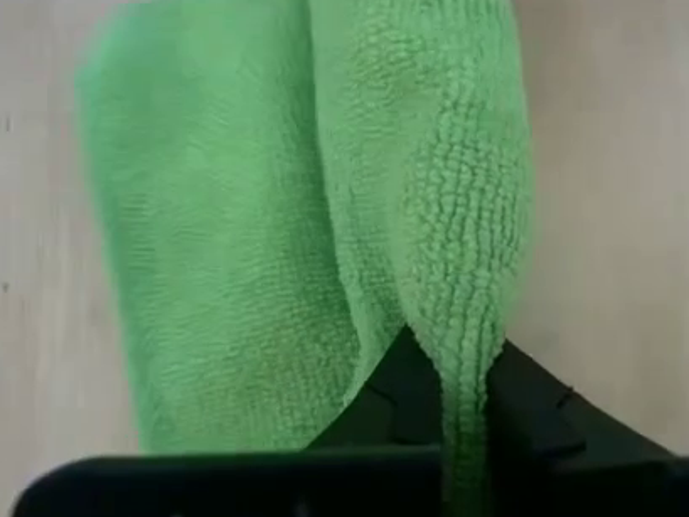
<question>Pixel <642, 268> and pixel <226, 22>: which one is nearer to the camera? Tell me briefly.</question>
<answer>Pixel <642, 268> is closer.</answer>
<question>I'm wondering how far pixel <403, 245> is from pixel <351, 81>. Tell me briefly.</question>
<answer>Roughly 3.8 cm.</answer>
<question>How far does pixel <556, 154> sit from pixel <226, 22>? Tell me briefly.</question>
<answer>~8.9 cm</answer>
<question>What's the camera's distance to pixel <261, 88>? Tell me briefly.</question>
<answer>About 13.4 cm from the camera.</answer>
<question>What's the z-distance of pixel <403, 245> from the camera? Tell me briefly.</question>
<answer>9.9 cm from the camera.</answer>
<question>Pixel <674, 145> is how far from pixel <642, 268>? Tell me briefly.</question>
<answer>It comes to 3.2 cm.</answer>
